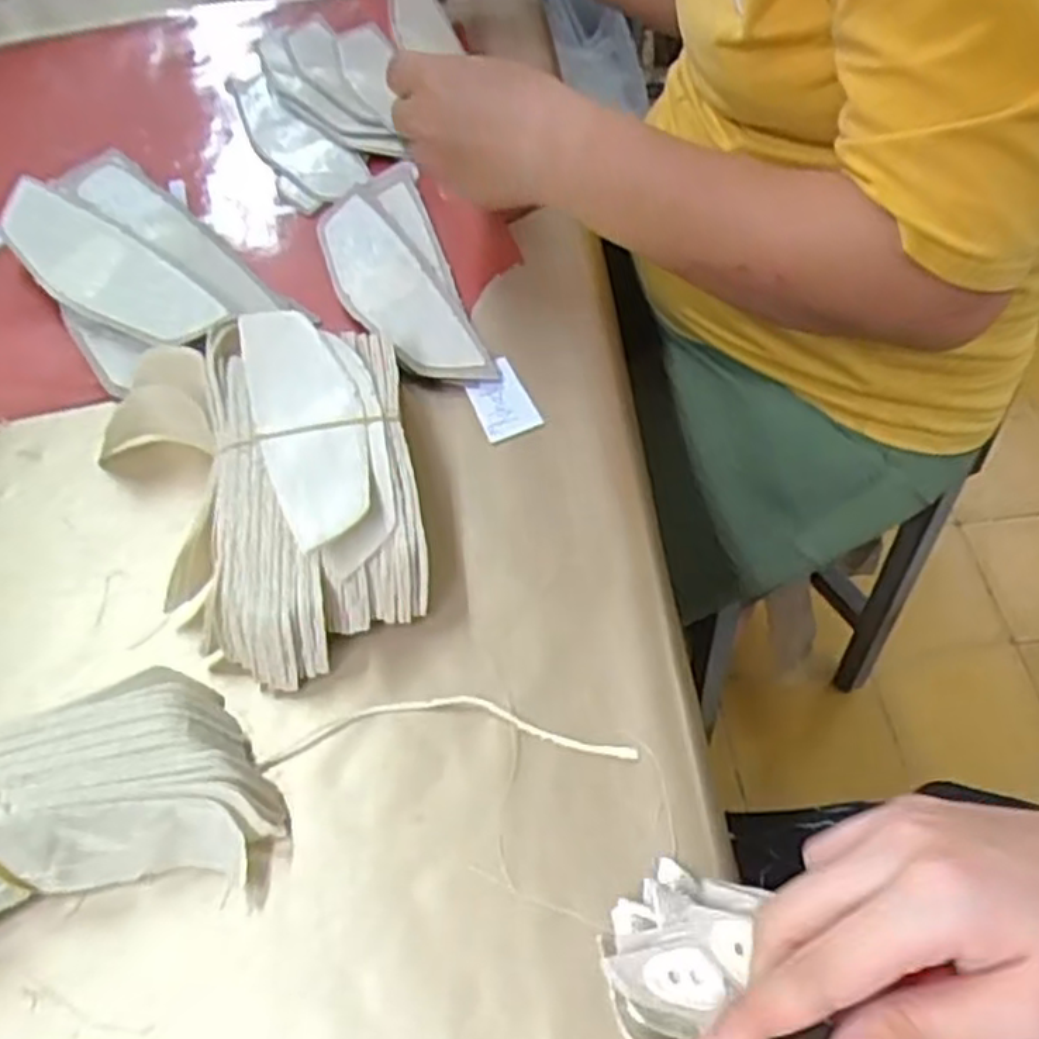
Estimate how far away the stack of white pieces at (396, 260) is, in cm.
56.3
